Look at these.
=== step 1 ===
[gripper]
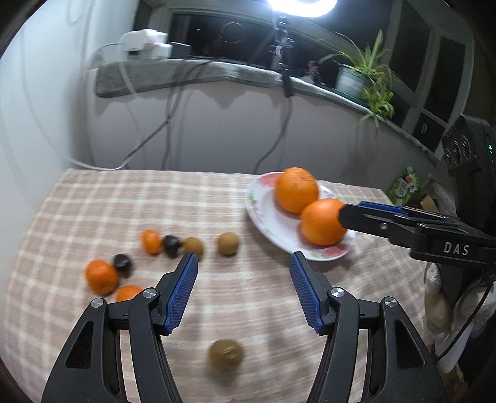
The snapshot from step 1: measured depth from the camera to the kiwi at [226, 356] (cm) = 11.6
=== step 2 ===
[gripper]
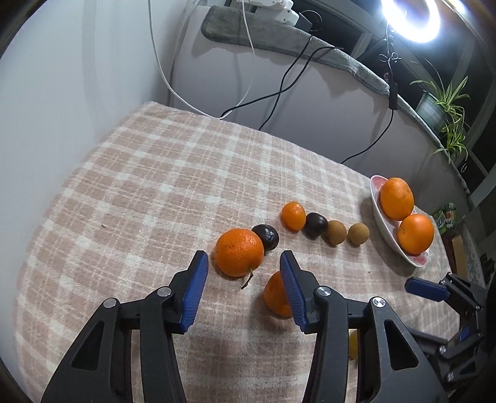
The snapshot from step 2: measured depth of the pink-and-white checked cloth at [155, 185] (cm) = 17.0
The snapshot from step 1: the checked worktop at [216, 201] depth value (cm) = 29.0
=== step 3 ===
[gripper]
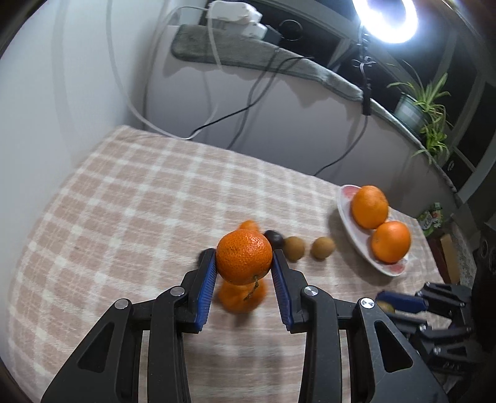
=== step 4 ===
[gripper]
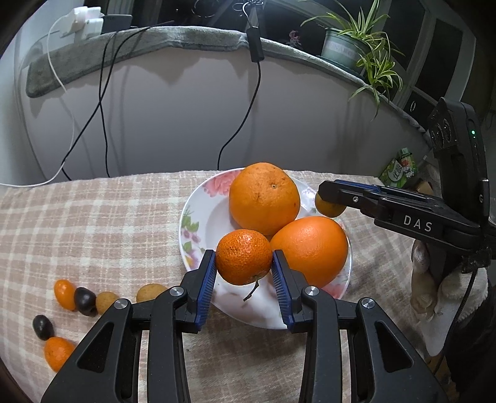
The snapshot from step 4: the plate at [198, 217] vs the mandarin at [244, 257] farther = plate
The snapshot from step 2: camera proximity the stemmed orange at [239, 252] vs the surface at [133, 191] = stemmed orange at [239, 252]
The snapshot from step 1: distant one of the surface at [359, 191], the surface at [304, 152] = surface at [304, 152]
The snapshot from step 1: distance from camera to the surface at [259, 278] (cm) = 21.2
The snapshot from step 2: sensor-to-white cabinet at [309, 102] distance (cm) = 36.8
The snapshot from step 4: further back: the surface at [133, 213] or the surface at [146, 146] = surface at [146, 146]
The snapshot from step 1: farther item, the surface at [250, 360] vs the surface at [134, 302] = surface at [250, 360]
